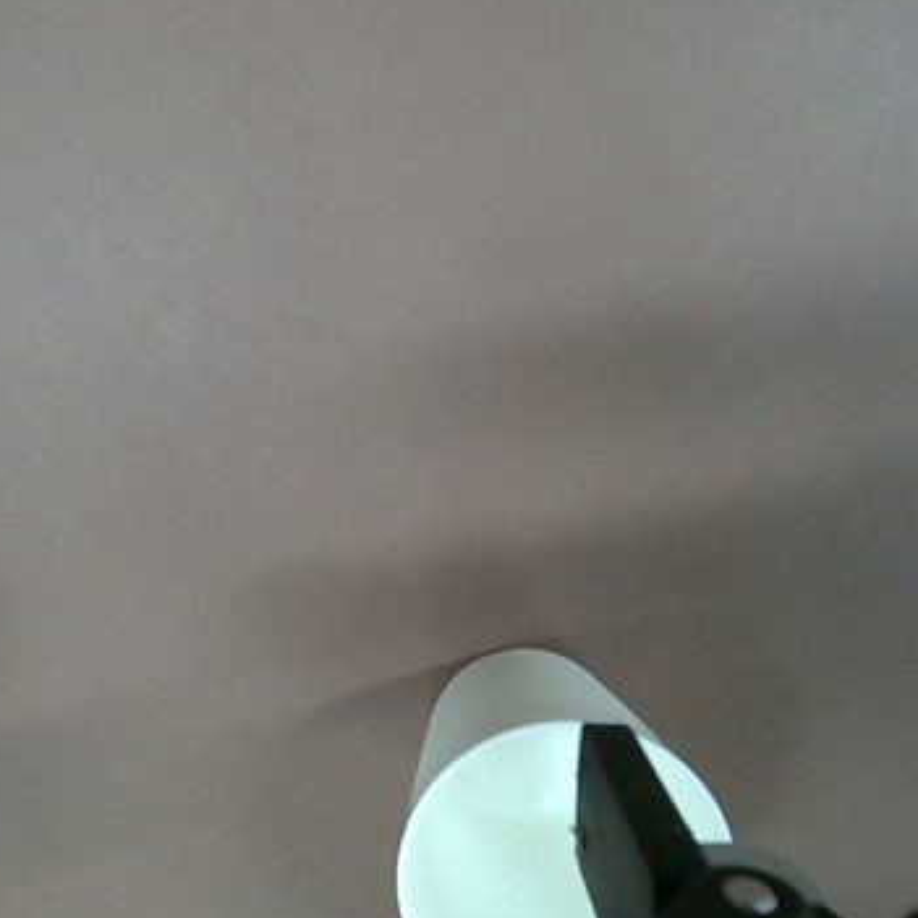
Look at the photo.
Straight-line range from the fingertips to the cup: seventeen centimetres.
